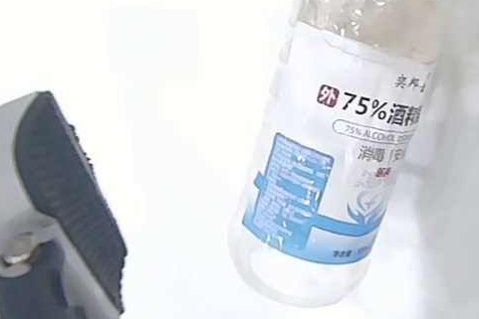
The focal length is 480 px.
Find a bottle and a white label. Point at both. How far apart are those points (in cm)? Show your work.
Bottle: pixel (358, 59), depth: about 16.8 cm
White label: pixel (345, 116), depth: about 17.4 cm
Offset in the image plane: about 2.1 cm
Depth offset = 17.4 - 16.8 = 0.6 cm
Distance = sqrt(offset in the image plane^2 + depth offset^2) = sqrt(2.1^2 + 0.6^2) = 2.2 cm
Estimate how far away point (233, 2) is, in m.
0.234
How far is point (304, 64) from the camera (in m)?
0.175
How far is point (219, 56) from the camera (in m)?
0.243
